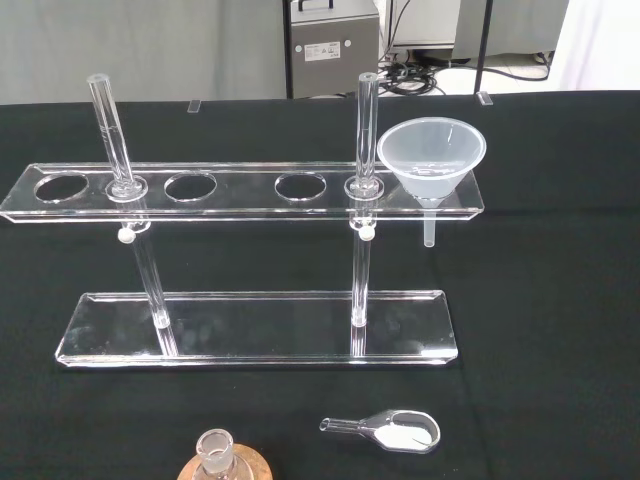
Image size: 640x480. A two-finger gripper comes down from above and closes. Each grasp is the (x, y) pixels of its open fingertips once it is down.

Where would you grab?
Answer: [[384, 410], [388, 463]]

